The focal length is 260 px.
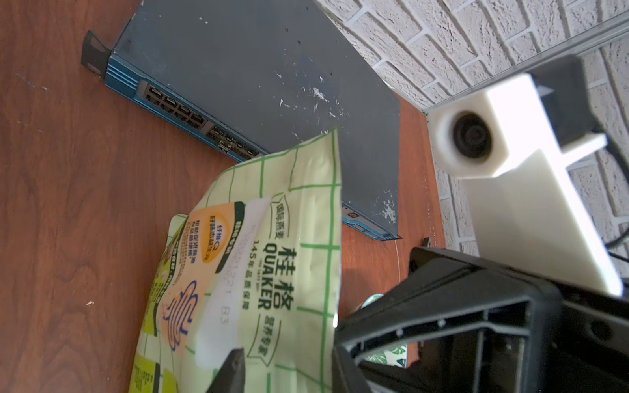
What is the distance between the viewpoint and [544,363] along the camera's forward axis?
106 millimetres

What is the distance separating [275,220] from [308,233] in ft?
0.06

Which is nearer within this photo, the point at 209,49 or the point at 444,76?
the point at 209,49

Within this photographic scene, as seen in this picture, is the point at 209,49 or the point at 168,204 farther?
the point at 209,49

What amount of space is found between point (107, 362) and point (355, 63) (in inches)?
19.94

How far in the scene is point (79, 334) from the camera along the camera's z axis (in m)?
0.19

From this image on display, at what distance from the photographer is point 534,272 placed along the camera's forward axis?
127 mm

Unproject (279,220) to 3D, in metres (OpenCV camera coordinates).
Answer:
(-0.015, 0.010, 0.111)

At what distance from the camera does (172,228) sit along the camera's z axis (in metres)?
0.25

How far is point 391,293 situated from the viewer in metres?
0.12

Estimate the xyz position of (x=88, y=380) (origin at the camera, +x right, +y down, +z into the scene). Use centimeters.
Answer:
(-17.4, 13.3, 18.5)

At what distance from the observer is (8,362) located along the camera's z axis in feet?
0.52

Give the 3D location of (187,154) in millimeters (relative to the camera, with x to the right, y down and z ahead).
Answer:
(-139, -42, 277)

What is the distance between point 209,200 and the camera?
157 mm

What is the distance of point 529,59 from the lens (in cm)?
64.5

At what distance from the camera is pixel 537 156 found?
0.11m

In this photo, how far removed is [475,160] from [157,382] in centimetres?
19.4

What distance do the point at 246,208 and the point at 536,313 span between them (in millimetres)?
121

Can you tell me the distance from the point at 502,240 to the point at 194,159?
0.27 meters

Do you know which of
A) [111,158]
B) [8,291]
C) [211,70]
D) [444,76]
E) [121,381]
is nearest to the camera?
[8,291]

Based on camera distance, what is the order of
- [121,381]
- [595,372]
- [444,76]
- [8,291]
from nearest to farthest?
[595,372], [8,291], [121,381], [444,76]

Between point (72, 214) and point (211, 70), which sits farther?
point (211, 70)

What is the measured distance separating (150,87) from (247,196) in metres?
0.18
